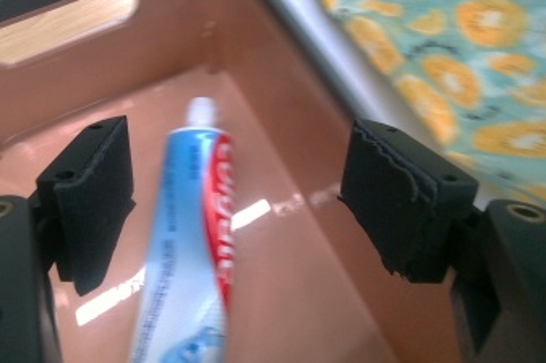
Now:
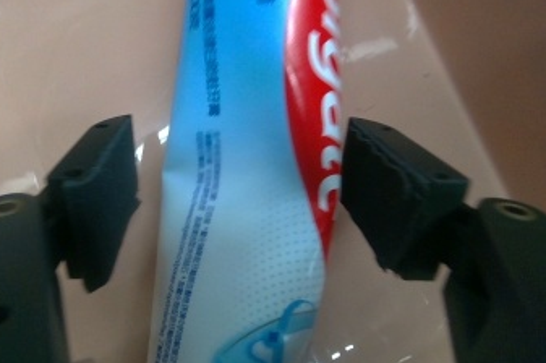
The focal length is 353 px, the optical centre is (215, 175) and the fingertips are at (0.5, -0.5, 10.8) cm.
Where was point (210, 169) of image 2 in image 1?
[170, 260]
